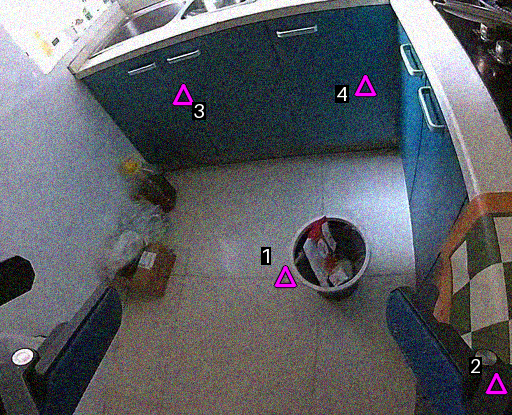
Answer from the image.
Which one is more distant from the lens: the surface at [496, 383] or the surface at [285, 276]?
The surface at [285, 276].

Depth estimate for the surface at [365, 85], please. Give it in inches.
39.9 in.

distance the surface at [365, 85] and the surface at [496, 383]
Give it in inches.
44.0 in.

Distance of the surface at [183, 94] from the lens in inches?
45.2 in.

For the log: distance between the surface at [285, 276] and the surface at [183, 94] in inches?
31.3 in.

